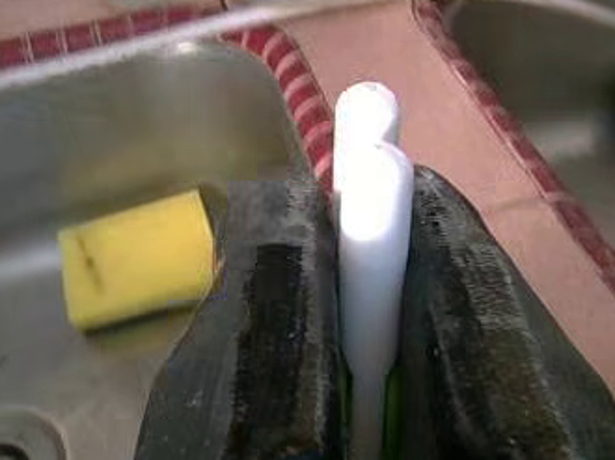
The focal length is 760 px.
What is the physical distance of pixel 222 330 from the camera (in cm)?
6.8

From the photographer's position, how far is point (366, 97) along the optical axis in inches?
3.45

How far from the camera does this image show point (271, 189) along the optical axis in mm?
87

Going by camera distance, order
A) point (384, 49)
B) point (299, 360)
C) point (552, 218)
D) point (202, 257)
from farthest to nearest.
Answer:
1. point (202, 257)
2. point (384, 49)
3. point (552, 218)
4. point (299, 360)

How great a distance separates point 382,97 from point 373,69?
0.937 feet

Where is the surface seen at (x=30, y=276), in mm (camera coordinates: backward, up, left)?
(-487, -30, 180)

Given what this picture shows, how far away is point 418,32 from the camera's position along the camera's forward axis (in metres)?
0.384

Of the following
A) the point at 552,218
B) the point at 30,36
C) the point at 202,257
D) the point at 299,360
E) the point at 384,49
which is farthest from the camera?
the point at 202,257

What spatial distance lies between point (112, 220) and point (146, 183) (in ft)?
0.106

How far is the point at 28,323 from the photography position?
1.547 ft

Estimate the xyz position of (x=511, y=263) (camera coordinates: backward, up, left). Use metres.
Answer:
(-0.075, -0.003, -0.020)

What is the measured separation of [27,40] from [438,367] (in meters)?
0.405

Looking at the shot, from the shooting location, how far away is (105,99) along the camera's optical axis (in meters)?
0.421

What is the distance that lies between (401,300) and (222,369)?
2.3 centimetres

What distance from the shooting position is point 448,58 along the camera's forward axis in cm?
36.6

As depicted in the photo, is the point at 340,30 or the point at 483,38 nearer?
the point at 340,30

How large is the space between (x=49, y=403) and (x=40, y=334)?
0.048 metres

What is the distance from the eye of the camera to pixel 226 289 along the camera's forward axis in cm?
7.2

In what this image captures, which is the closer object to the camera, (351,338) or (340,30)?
(351,338)

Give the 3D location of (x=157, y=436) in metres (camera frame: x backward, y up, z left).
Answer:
(-0.062, -0.017, 0.012)

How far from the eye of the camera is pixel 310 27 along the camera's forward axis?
39.6cm

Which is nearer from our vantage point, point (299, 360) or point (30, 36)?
point (299, 360)

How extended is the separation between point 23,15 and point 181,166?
0.131m
